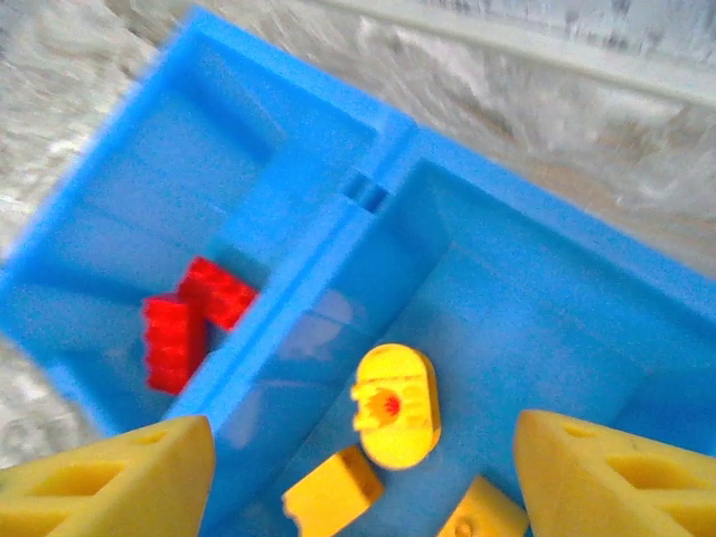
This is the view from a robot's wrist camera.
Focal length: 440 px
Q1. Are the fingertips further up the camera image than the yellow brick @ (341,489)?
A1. Yes.

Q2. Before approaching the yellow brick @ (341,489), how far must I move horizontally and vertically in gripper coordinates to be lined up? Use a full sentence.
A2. The sideways and vertical offset from the gripper's axis to the yellow brick @ (341,489) is 1.0 centimeters to the left and 12.9 centimeters down.

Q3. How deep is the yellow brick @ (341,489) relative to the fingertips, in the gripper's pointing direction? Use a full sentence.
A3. Ignoring sideways offset, the yellow brick @ (341,489) is ahead of the fingertips along the gripper's axis by 8.7 centimeters.

